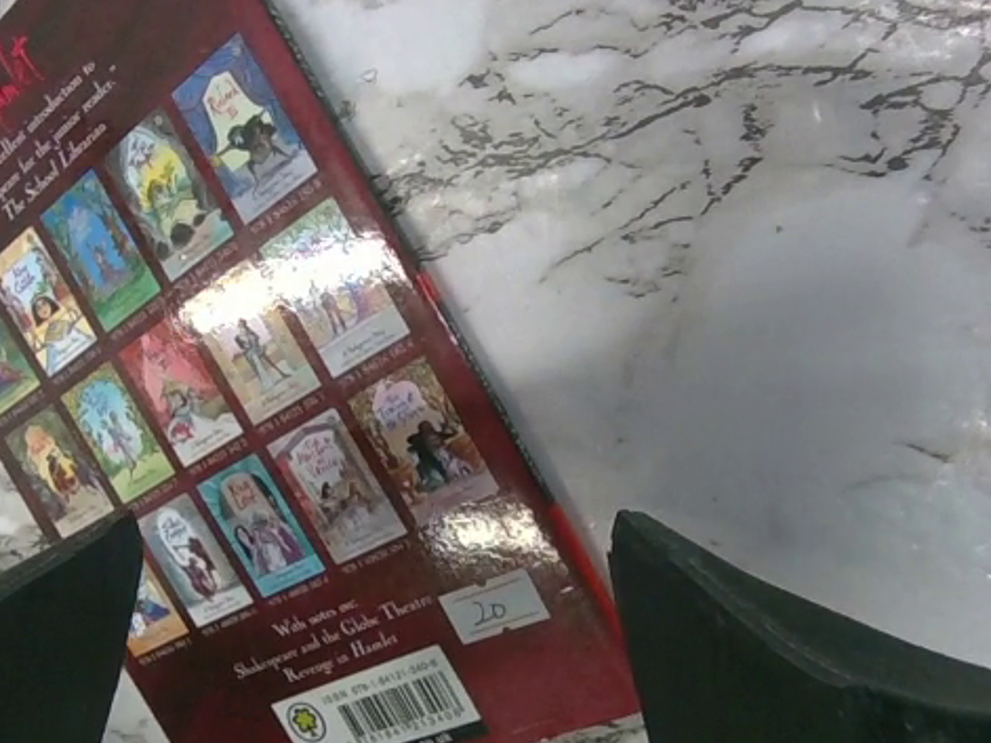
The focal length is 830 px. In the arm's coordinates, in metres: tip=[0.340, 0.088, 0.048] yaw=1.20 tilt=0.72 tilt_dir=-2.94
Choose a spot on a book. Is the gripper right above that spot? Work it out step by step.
Book: pixel (253, 398)
Going straight down, the gripper lands at: (433, 485)
Error right in the picture ≈ -0.043 m
Error up in the picture ≈ 0.016 m
Picture right, in the arm's axes = (cos(yaw), sin(yaw)) = (cos(1.20), sin(1.20)) = (0.362, 0.932)
Picture up, in the arm's axes = (-sin(yaw), cos(yaw)) = (-0.932, 0.362)
Move = error right · picture right + error up · picture up = -0.043 · (0.362, 0.932) + 0.016 · (-0.932, 0.362) = (-0.030, -0.034) m
New position = tip + move = (0.340, 0.088) + (-0.030, -0.034) = (0.310, 0.054) m
Length of the move = √((-0.030)² + (-0.034)²) = 0.045 m
Lined up (within 0.02 m)? 0.045 ≥ 0.02, so no
